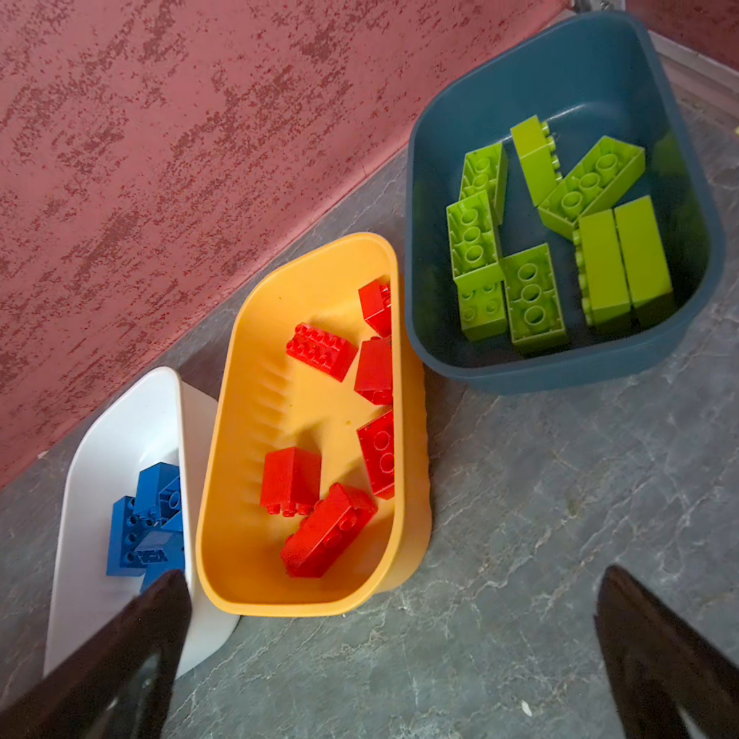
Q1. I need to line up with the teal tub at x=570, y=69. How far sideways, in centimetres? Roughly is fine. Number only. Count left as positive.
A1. -14

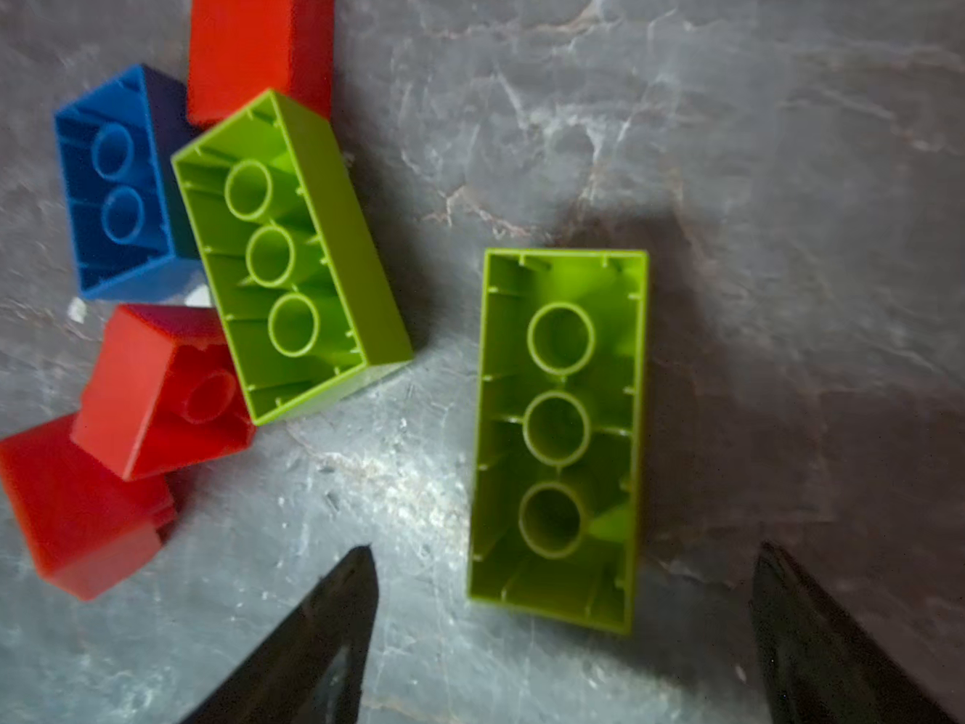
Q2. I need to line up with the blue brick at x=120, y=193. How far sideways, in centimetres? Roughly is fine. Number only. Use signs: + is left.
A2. 11

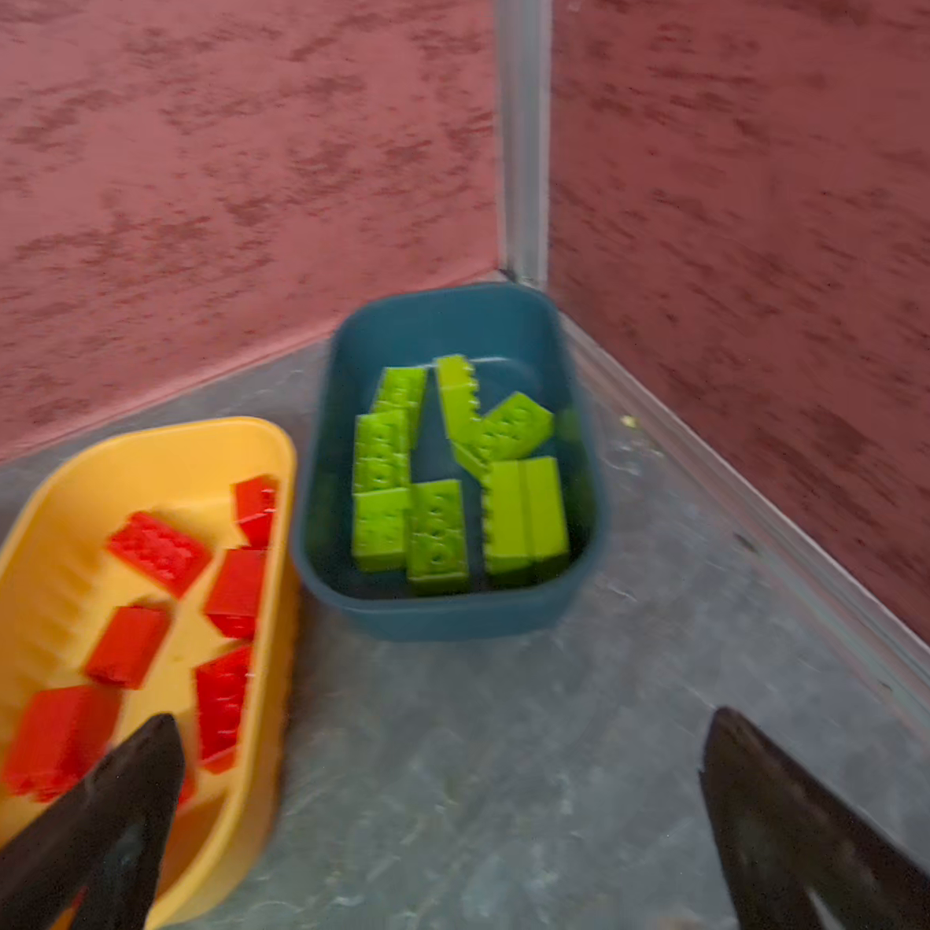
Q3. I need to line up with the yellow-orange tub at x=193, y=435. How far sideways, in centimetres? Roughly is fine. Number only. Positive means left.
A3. 15

